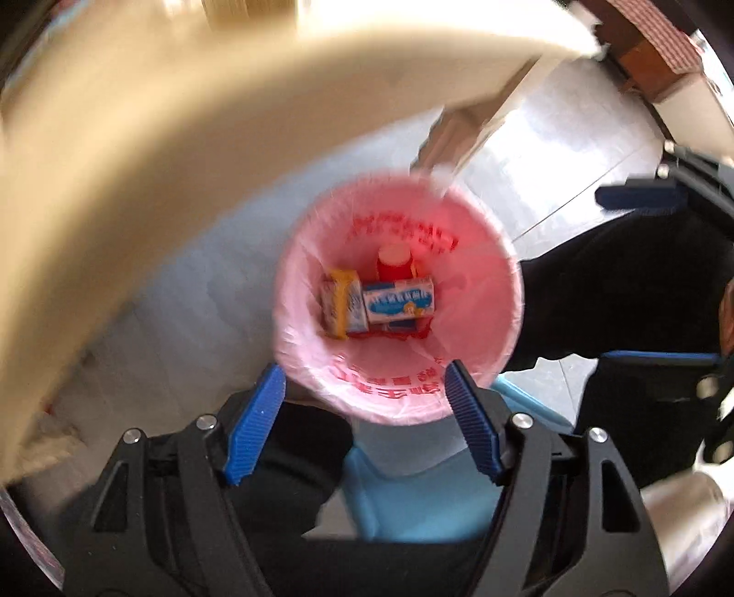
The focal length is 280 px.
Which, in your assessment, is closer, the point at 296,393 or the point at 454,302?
the point at 454,302

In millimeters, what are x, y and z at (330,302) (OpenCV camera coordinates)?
(-57, 11, 441)

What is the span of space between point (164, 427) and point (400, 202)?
2.148 feet

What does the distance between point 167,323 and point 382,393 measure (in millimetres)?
474

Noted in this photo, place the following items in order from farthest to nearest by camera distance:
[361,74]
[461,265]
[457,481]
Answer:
[461,265] > [457,481] > [361,74]

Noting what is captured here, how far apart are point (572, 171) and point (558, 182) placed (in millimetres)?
110

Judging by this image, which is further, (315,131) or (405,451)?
(405,451)

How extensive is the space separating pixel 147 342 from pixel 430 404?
1.900 feet

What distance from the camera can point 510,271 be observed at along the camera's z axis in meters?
0.29

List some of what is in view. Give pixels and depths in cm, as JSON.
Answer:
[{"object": "pink bag", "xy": [477, 257], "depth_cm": 33.2}, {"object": "white cap", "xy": [393, 262], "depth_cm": 43.4}, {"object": "light blue stool", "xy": [413, 496], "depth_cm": 28.6}, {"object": "yellow-edged packet", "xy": [342, 301], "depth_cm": 42.9}, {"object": "blue-and-white carton", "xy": [398, 302], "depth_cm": 44.5}, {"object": "pale tiled floor", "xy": [560, 152], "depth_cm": 65.6}]

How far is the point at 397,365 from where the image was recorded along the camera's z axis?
399mm

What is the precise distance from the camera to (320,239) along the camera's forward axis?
29.7cm

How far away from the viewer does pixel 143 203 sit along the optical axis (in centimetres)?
8.1

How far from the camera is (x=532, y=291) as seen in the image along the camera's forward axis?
0.34m

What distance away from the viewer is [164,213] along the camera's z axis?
9.7 cm

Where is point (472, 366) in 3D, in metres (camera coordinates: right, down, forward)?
(0.120, 0.081, 0.301)

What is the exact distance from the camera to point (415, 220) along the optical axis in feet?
1.17

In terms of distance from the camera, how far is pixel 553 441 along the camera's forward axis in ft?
0.20
